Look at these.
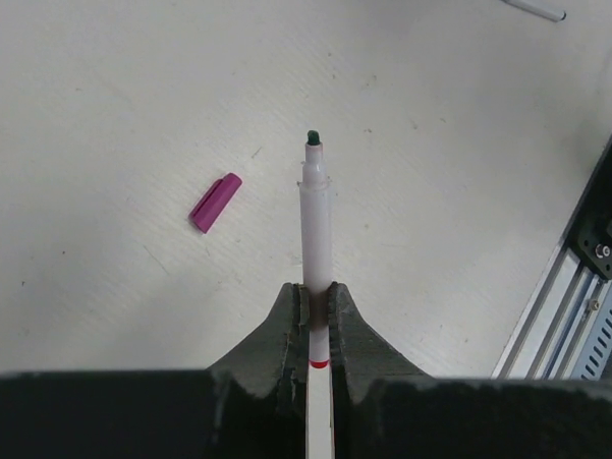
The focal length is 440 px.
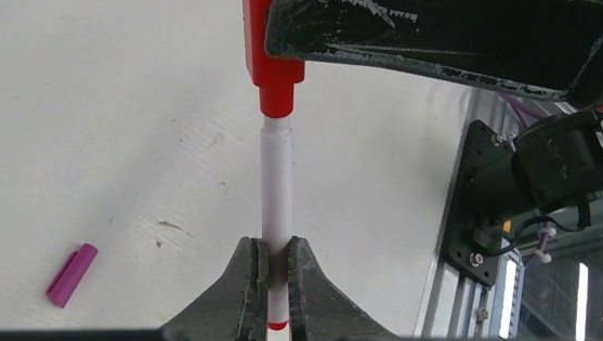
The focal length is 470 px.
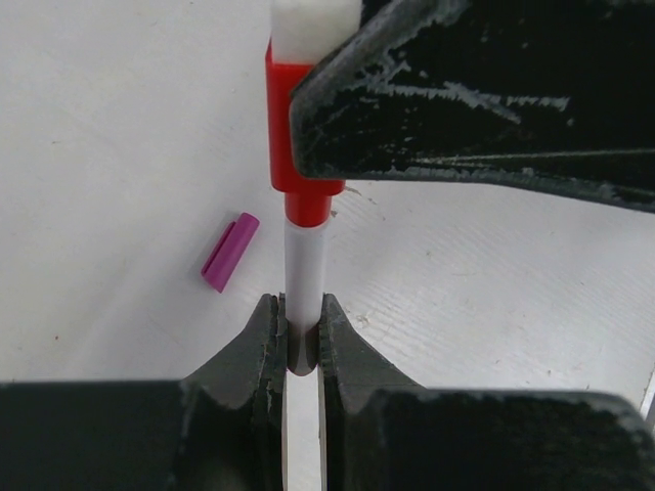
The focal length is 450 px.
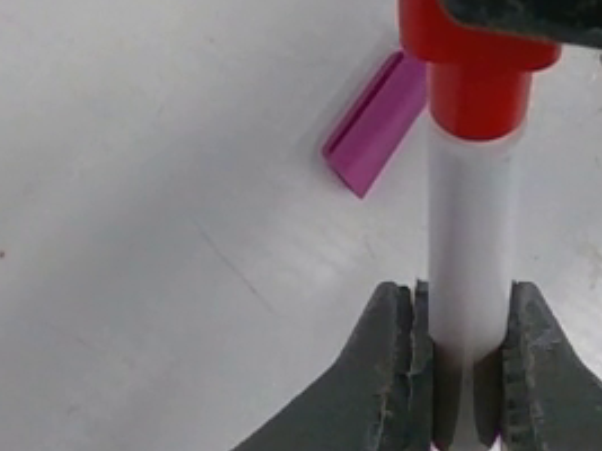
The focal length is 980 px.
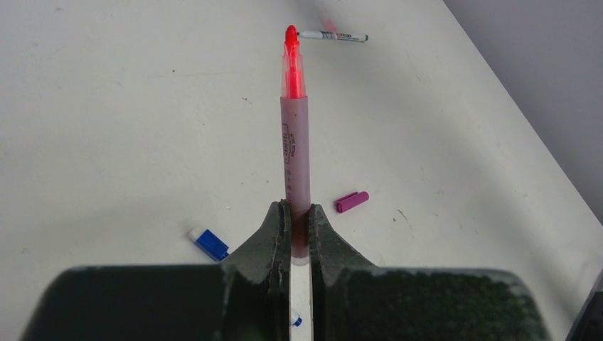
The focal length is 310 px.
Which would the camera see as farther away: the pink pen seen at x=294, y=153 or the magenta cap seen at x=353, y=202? The magenta cap
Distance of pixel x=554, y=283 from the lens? About 434 millimeters
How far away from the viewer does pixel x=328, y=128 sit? About 357 millimeters
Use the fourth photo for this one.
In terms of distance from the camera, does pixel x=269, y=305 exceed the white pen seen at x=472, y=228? Yes
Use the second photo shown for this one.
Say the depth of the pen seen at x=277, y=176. About 127 millimeters
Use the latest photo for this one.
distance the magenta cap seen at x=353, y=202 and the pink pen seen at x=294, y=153 About 202 millimeters
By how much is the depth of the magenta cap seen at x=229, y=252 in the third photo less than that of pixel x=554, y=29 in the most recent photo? 381 millimeters
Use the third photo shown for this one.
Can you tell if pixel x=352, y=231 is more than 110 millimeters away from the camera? Yes
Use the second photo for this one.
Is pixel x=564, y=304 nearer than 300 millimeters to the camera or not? No
